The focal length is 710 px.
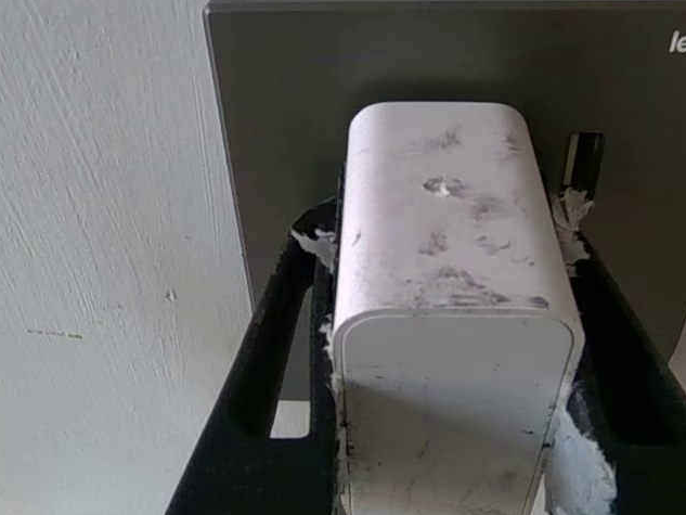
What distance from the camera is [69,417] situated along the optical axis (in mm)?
177

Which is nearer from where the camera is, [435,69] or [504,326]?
[504,326]

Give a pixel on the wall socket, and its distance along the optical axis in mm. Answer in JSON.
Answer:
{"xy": [652, 141], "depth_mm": 112}

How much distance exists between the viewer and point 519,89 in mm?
108

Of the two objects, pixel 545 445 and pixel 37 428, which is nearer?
pixel 545 445

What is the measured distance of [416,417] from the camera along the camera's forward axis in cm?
9.2

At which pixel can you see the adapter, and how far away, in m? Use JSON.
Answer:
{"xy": [452, 229], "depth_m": 0.091}

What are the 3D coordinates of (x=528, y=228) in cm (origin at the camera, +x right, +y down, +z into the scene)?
(2.4, -0.4, 9.1)

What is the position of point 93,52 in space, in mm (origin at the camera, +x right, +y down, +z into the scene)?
(-42, -34, 120)

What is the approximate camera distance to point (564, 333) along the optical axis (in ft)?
0.27

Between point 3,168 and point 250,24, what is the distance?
6.1cm

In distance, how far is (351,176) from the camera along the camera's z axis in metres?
0.10

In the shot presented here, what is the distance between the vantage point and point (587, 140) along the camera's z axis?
0.11m

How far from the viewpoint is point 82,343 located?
0.530 ft

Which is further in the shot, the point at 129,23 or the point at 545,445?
the point at 129,23

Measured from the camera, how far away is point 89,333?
15.9 cm

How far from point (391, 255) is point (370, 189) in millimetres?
14

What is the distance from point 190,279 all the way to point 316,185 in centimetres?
4.1

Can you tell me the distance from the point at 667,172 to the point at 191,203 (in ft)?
0.28
